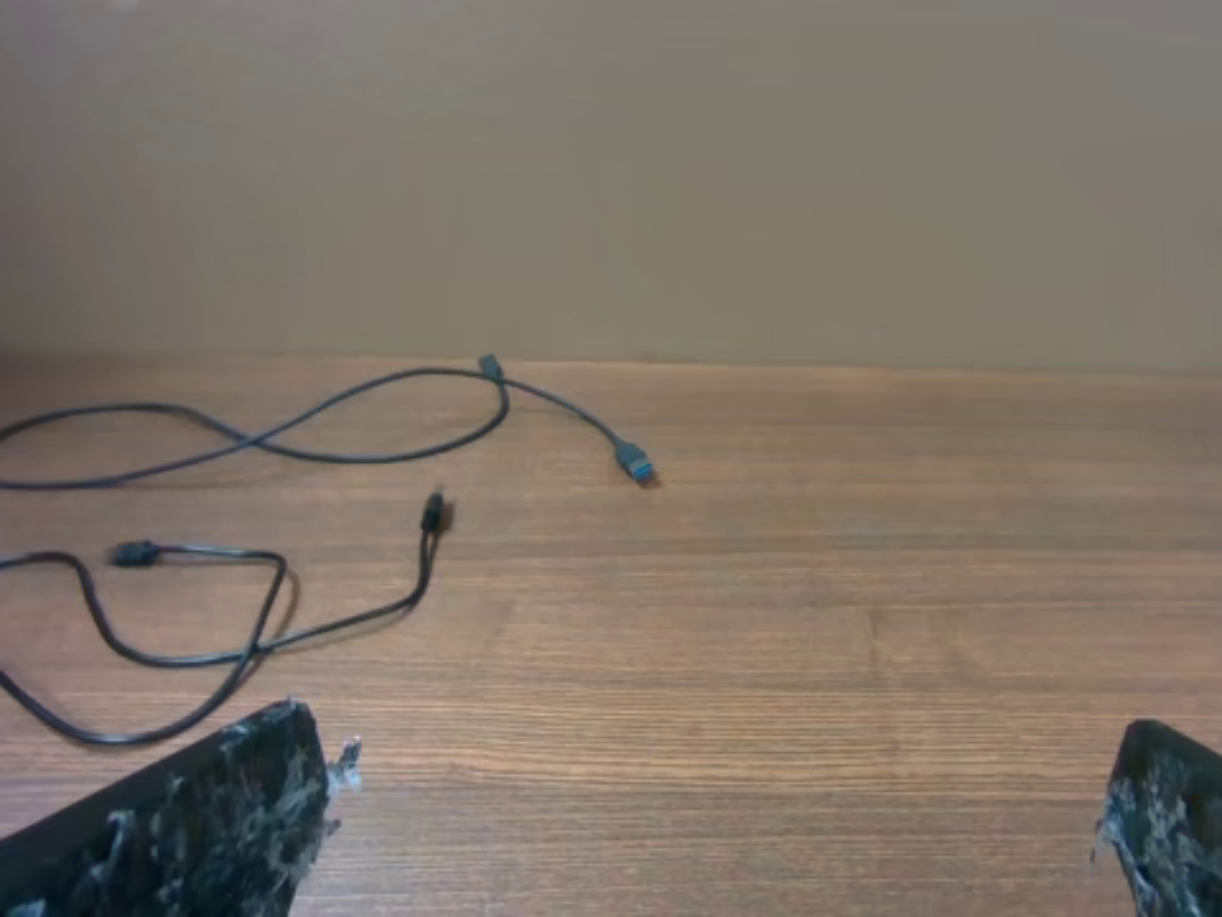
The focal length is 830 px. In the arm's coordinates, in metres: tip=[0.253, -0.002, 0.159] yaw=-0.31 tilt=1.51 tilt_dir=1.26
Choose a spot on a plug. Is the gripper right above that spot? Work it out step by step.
Plug: pixel (136, 551)
Going straight down, the gripper lands: below the image
Offset right in the image: about -0.287 m
Offset up in the image: about 0.257 m
Image right, in the arm's axes = (cos(yaw), sin(yaw)) = (cos(-0.31), sin(-0.31)) = (0.952, -0.305)
Image up, in the arm's axes = (-sin(yaw), cos(yaw)) = (0.305, 0.952)
Move = offset right * image right + offset up * image up = -0.287 * (0.952, -0.305) + 0.257 * (0.305, 0.952) = (-0.195, 0.332) m
Target = tip + move = (0.253, -0.002) + (-0.195, 0.332) = (0.058, 0.330) m
Distance to move = sqrt((-0.195)^2 + 0.332^2) = 0.385 m
Lined up (within 0.02 m)? 0.385 >= 0.02, so no
